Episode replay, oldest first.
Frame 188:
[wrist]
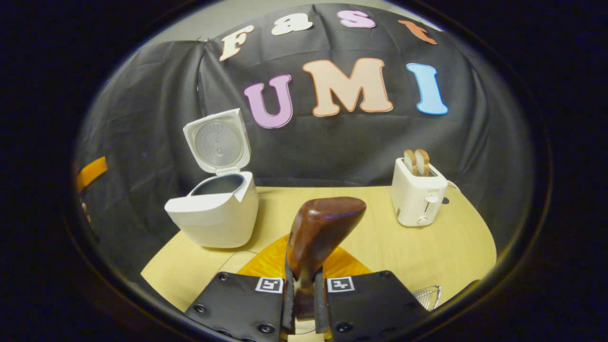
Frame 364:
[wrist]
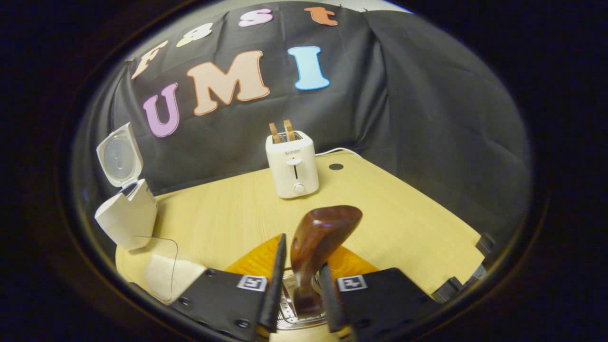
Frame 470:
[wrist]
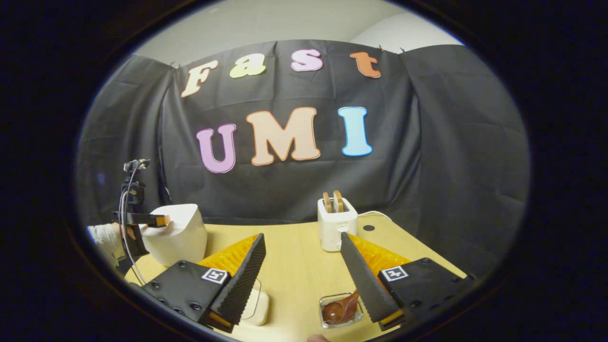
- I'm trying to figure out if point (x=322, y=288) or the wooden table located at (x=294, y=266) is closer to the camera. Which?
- Point (x=322, y=288).
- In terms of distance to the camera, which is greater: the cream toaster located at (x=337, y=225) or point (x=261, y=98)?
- Point (x=261, y=98).
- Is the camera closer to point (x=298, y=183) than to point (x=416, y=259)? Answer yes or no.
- No.
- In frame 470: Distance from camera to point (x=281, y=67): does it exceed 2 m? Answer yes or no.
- No.
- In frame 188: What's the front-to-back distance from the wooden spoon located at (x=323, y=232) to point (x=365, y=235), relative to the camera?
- 0.308 m.
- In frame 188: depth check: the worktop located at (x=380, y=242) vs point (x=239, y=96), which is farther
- Point (x=239, y=96).
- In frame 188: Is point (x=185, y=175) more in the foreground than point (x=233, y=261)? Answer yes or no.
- No.
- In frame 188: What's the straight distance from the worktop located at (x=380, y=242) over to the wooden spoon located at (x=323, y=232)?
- 0.382 m.
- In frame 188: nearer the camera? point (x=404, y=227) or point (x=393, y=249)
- Point (x=393, y=249).
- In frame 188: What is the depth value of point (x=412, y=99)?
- 0.473 m.
